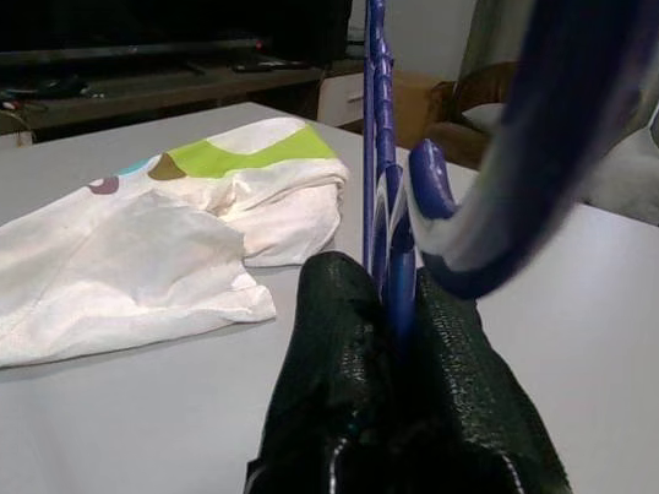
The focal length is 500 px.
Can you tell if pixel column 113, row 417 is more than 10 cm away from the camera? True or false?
True.

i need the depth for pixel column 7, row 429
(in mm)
About 254 mm.

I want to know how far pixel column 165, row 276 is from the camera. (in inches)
About 14.5 in.

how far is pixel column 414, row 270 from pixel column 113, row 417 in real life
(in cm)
About 24.6 cm.

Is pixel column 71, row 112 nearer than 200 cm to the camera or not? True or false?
True.

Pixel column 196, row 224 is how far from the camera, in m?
About 0.370 m.

